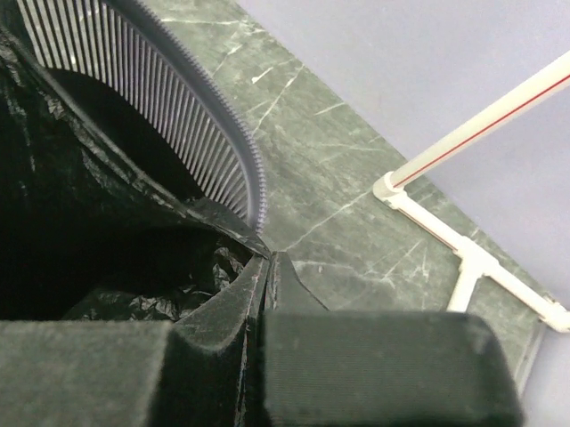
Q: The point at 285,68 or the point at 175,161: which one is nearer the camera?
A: point at 175,161
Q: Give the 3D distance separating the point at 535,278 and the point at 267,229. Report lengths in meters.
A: 0.482
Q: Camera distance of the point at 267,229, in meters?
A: 0.532
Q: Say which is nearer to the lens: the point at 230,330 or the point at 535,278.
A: point at 230,330
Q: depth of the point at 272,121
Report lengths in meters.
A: 0.587
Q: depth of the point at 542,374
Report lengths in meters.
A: 0.604
